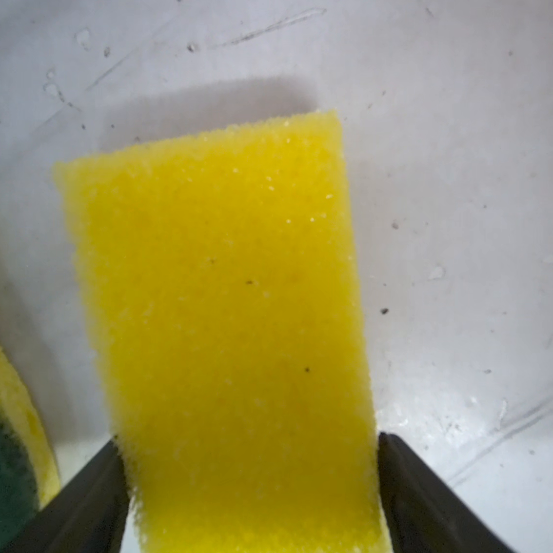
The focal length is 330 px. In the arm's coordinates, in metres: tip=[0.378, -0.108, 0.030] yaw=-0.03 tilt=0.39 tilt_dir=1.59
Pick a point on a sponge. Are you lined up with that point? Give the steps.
Sponge: at (209, 223)
Going straight down, the gripper lands at: (259, 451)
Gap right in the image ≈ -0.012 m
Gap up in the image ≈ 0.061 m
Image right, in the arm's axes = (cos(yaw), sin(yaw)) = (cos(-0.03), sin(-0.03)) = (1.000, -0.030)
Image up, in the arm's axes = (-sin(yaw), cos(yaw)) = (0.030, 1.000)
Move = gap right · image right + gap up · image up = -0.012 · (1.000, -0.030) + 0.061 · (0.030, 1.000) = (-0.010, 0.061) m
New position = tip + move = (0.378, -0.108) + (-0.010, 0.061) = (0.368, -0.047) m
Length of the move = √((-0.010)² + 0.061²) = 0.062 m
Lined up (within 0.02 m)? 0.062 ≥ 0.02, so no
